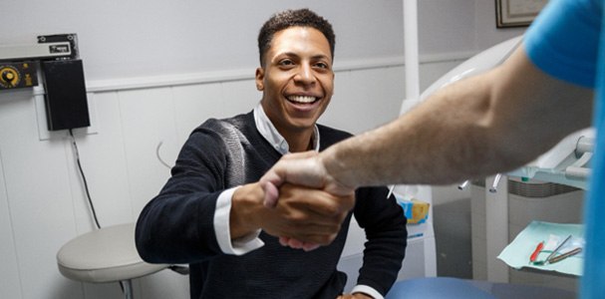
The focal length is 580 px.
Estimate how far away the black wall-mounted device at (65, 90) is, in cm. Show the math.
Endpoints: (61, 59), (69, 129)
Physical span: about 24.2 cm
Span in the image = sqrt((69 - 61)^2 + (129 - 59)^2) = 70 px
Depth = focal length * physical span / span in the image = 580 * 24.2 / 70 = 200.5 cm
